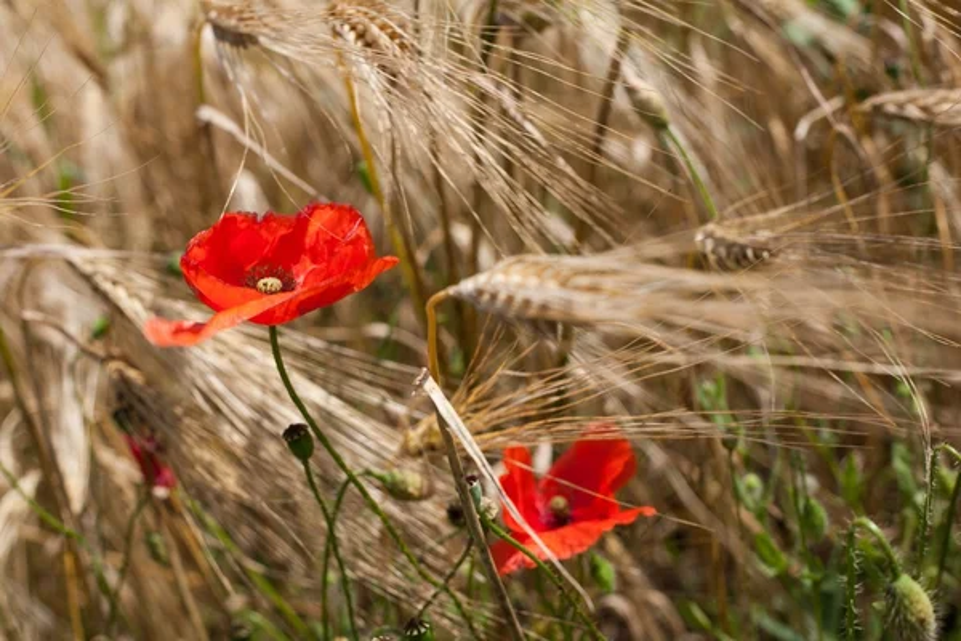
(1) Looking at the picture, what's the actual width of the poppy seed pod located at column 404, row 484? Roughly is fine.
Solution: 1 cm
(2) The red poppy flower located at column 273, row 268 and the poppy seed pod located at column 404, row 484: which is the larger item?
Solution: the red poppy flower
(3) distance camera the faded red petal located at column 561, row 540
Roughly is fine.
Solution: 55 cm
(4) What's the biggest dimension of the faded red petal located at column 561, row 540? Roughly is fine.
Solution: 5 cm
